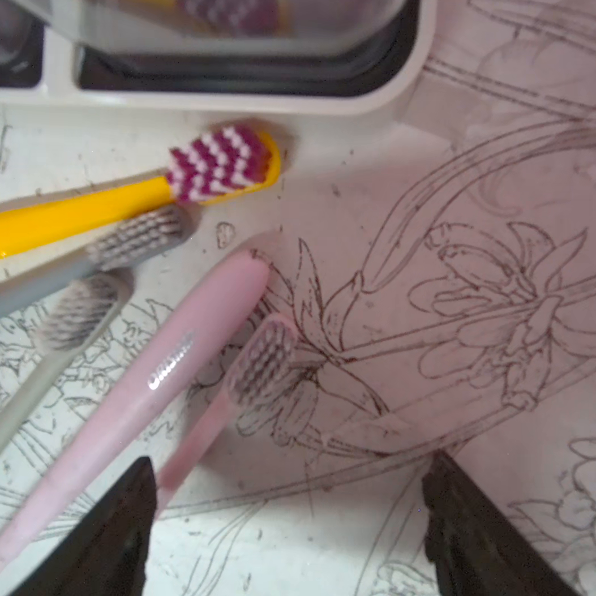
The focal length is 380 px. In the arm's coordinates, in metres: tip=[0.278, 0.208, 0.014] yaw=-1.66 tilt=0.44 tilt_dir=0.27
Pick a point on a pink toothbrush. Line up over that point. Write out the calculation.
Pink toothbrush: at (218, 305)
Spot straight below the gripper: (296, 462)
Error right in the image ≈ -0.020 m
Error up in the image ≈ 0.040 m
Image right, in the arm's axes = (cos(yaw), sin(yaw)) = (cos(-1.66), sin(-1.66)) = (-0.089, -0.996)
Image up, in the arm's axes = (-sin(yaw), cos(yaw)) = (0.996, -0.089)
Move = error right * image right + error up * image up = -0.020 * (-0.089, -0.996) + 0.040 * (0.996, -0.089) = (0.042, 0.016) m
Target = tip + move = (0.278, 0.208) + (0.042, 0.016) = (0.320, 0.224) m
Length of the move = sqrt(0.042^2 + 0.016^2) = 0.045 m
Lined up before the move (within 0.02 m)? 0.045 >= 0.02, so no
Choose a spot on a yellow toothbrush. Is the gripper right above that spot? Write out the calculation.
Yellow toothbrush: at (229, 163)
Spot straight below the gripper: (296, 462)
Error right in the image ≈ -0.012 m
Error up in the image ≈ 0.071 m
Image right, in the arm's axes = (cos(yaw), sin(yaw)) = (cos(-1.66), sin(-1.66)) = (-0.089, -0.996)
Image up, in the arm's axes = (-sin(yaw), cos(yaw)) = (0.996, -0.089)
Move = error right * image right + error up * image up = -0.012 * (-0.089, -0.996) + 0.071 * (0.996, -0.089) = (0.072, 0.006) m
Target = tip + move = (0.278, 0.208) + (0.072, 0.006) = (0.350, 0.214) m
Length of the move = sqrt(0.072^2 + 0.006^2) = 0.072 m
Lined up (within 0.02 m)? 0.072 >= 0.02, so no
